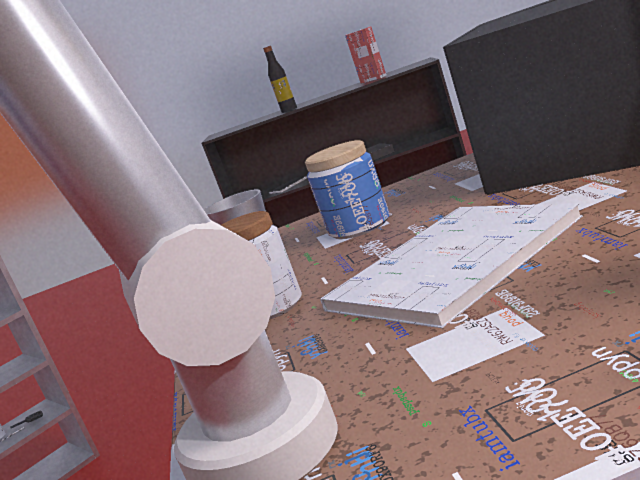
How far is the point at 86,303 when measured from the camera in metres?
4.235

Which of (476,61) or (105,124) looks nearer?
(105,124)

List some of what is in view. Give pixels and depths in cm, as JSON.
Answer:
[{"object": "jar", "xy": [347, 190], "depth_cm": 89.5}]

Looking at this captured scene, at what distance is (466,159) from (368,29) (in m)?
1.464

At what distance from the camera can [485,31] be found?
0.856 metres

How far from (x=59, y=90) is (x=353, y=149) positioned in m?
0.539

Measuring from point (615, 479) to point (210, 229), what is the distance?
0.259m

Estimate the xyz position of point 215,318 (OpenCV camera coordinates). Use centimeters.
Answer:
(-6.3, 4.7, 42.5)

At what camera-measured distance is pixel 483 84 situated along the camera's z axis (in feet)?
2.765

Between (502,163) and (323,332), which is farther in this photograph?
(502,163)

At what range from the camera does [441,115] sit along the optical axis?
8.678 ft

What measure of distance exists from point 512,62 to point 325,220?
0.303 meters

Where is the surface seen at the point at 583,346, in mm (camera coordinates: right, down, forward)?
(183, 74, 491)

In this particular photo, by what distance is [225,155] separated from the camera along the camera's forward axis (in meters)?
2.683

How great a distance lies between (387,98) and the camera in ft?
8.616

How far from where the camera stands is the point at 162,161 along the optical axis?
428 mm

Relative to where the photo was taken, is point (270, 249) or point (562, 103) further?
point (562, 103)

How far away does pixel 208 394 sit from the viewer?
453 mm
